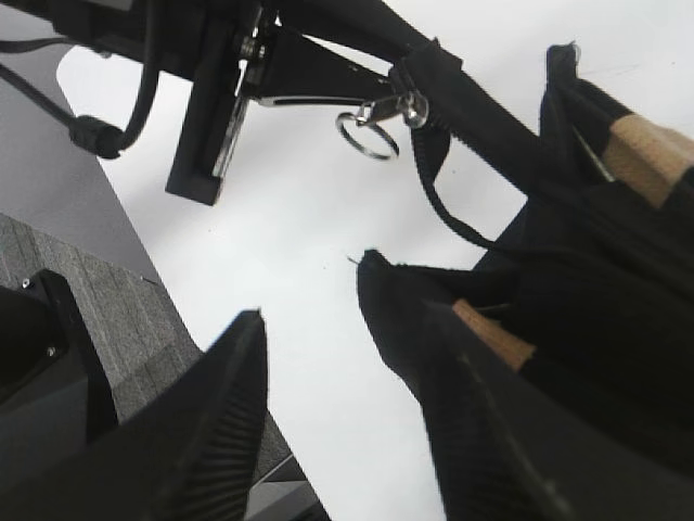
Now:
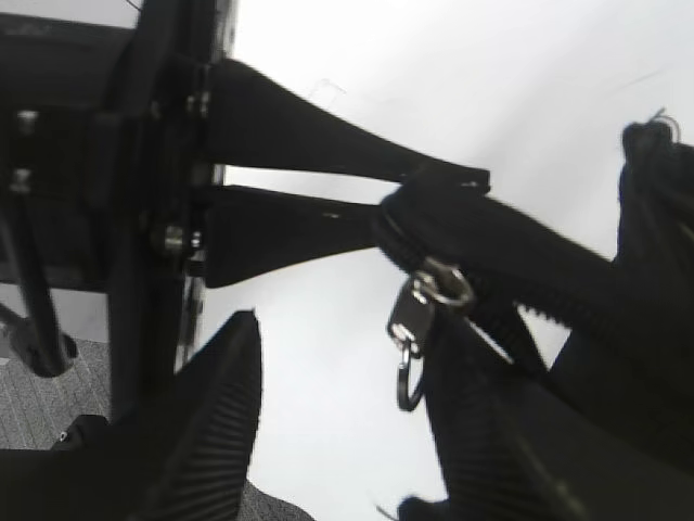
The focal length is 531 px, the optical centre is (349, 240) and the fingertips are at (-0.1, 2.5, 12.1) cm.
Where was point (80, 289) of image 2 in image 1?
[175, 73]
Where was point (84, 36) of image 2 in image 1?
out of view
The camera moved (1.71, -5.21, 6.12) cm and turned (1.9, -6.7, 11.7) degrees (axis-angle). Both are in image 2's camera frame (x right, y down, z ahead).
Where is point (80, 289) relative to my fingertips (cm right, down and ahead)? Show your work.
Match in image 1: (175, 73)
Lens distortion: small
Corrected for the turn = (175, 73) rotated by (-1.9, 6.7, -11.7) degrees = (215, 128)
Disparity in y = 128 - 289 = -161 px
Pixels from centre = 128 - 240 = -112 px
Depth = (focal length * move down - pixels from centre * move ahead) / disparity = (531 * (-5.21) - (-112) * 6.12) / (-161) = (-2766.51 - (-685.44)) / (-161) = -2081.07 / (-161) = 12.9 cm
Right of the camera = (x - centre x) * depth / focal length = (80 - 349) * 12.9 / 531 = -6.5 cm
Down from the camera = (y - centre y) * depth / focal length = (289 - 240) * 12.9 / 531 = 1.2 cm
Offset = (right, down, depth) - fingertips = (-6.5, 1.2, 12.9) - (-0.1, 2.5, 12.1) = (-6.4, -1.3, 0.8) cm
Between the fingers? no
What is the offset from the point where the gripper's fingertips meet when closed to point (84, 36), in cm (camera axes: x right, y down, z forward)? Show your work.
Match in image 1: out of view, so can't triangulate
Depth ≈ 12.4 cm
Right of the camera = (x - centre x) * depth / focal length = (84 - 349) * 12.4 / 531 = -6.2 cm
Down from the camera = (y - centre y) * depth / focal length = (36 - 240) * 12.4 / 531 = -4.8 cm
Offset = (right, down, depth) - fingertips = (-6.2, -4.8, 12.4) - (-0.1, 2.5, 12.1) = (-6.1, -7.3, 0.3) cm
Between the fingers? no
